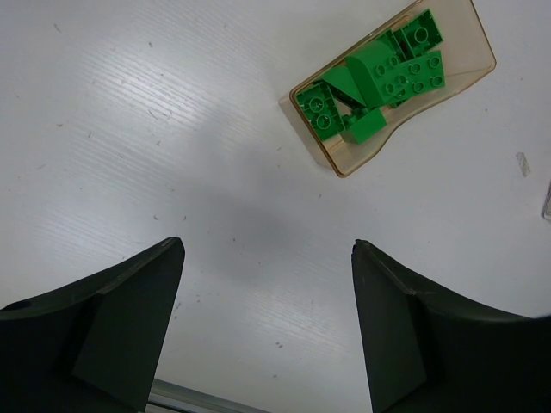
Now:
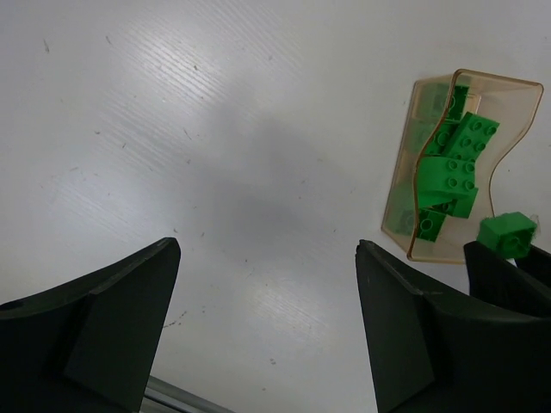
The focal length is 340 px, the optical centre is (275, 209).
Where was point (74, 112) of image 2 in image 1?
[32, 106]
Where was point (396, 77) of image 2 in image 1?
[355, 28]
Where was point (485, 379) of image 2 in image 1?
on the gripper
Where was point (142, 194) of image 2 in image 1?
[116, 183]
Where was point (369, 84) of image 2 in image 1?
[329, 39]
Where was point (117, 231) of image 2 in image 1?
[96, 227]
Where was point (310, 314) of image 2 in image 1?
[309, 288]
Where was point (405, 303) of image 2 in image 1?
on the gripper
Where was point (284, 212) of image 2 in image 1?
[265, 183]
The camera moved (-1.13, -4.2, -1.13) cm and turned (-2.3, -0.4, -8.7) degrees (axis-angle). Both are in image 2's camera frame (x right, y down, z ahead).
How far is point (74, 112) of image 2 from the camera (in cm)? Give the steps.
In image 1: (32, 106)
Lens distortion: small
Without the rotation = (32, 106) rotated by (2.3, 0.4, 8.7) degrees = (51, 55)
Parallax in y = 55 - 112 = -57 px
Pixels from centre = 55 - 209 = -154 px
Depth = (focal length * move down - pixels from centre * move ahead) / parallax = (340 * (-4.2) - (-154) * (-1.13)) / (-57) = (-1428 - 174.02) / (-57) = -1602.02 / (-57) = 28.1 cm
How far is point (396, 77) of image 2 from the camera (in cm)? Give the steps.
In image 1: (355, 28)
Lens distortion: small
Without the rotation = (355, 28) rotated by (2.3, 0.4, 8.7) degrees = (387, 25)
Parallax in y = 25 - 77 = -52 px
Pixels from centre = 25 - 209 = -184 px
Depth = (focal length * move down - pixels from centre * move ahead) / parallax = (340 * (-4.2) - (-184) * (-1.13)) / (-52) = (-1428 - 207.92) / (-52) = -1635.92 / (-52) = 31.5 cm
